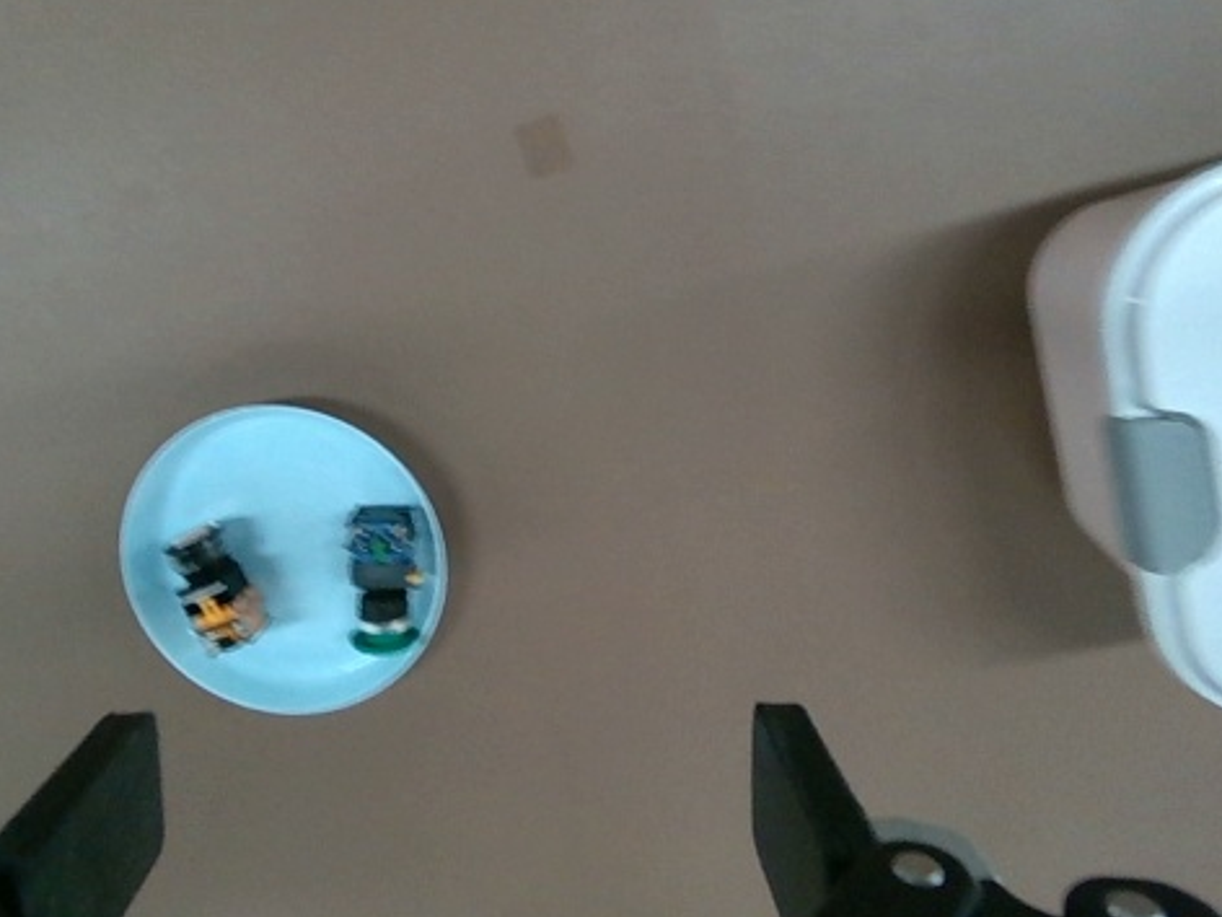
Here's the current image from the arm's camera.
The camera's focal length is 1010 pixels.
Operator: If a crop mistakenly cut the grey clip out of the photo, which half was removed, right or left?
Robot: right
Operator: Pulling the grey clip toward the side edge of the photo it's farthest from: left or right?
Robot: left
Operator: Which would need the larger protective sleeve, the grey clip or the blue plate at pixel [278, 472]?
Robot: the blue plate
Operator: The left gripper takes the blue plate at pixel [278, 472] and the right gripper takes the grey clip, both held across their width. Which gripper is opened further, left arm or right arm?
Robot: left arm
